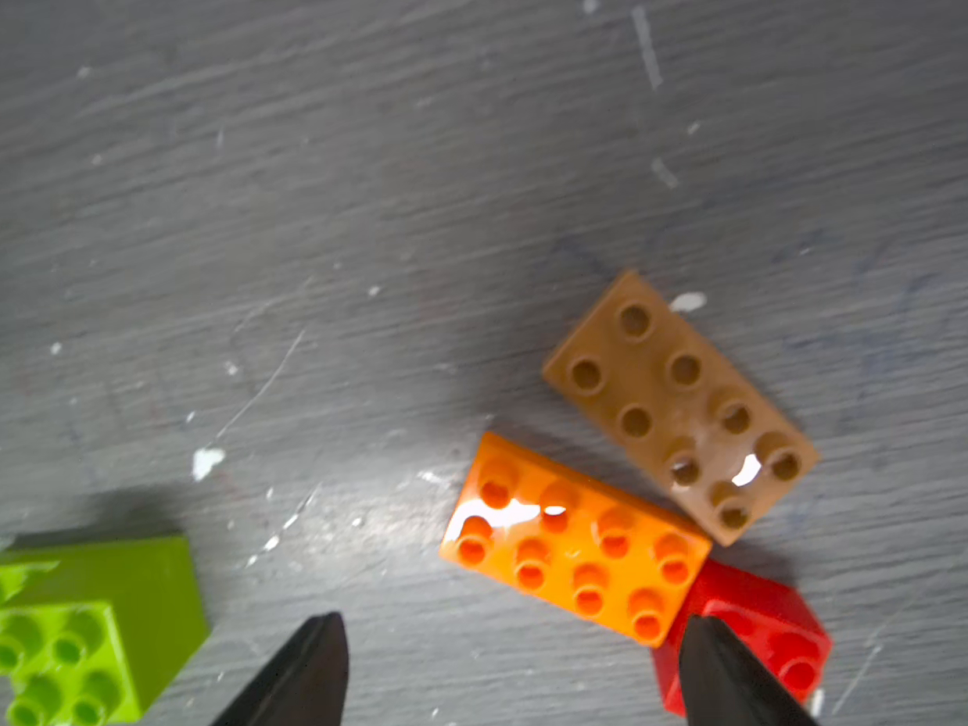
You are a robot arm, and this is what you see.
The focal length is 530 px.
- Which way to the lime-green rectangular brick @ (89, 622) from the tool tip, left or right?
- Left
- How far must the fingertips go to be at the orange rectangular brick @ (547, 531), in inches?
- 1.3 in
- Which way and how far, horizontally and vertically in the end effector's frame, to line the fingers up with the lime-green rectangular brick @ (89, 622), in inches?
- 4.2 in left, then 1.0 in down
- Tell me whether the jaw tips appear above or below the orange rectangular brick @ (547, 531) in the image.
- Below
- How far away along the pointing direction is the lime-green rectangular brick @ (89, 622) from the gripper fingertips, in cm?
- 2.1 cm
